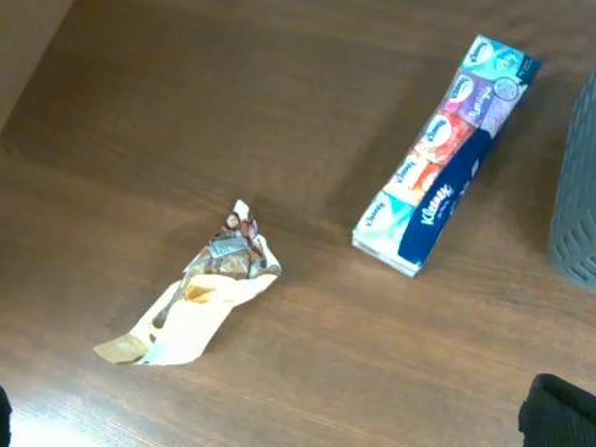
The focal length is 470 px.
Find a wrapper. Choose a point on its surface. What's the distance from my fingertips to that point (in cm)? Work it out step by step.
Where the fingertips would meet: at (283, 406), depth ≈ 9.5 cm
Wrapper: at (233, 269), depth ≈ 45.0 cm
Forward = object depth − fingertip depth = 45.0 − 9.5 = 35.5 cm
Right of the fingertips ≈ -5.1 cm
Down from the fingertips ≈ -0.5 cm
Straight-line distance = √(forward² + right² + down²) = √(35.5² + (-5.1)² + (-0.5)²) = 35.9 cm
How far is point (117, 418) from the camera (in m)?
0.487
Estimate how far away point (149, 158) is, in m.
0.582
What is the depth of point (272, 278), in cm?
44.5
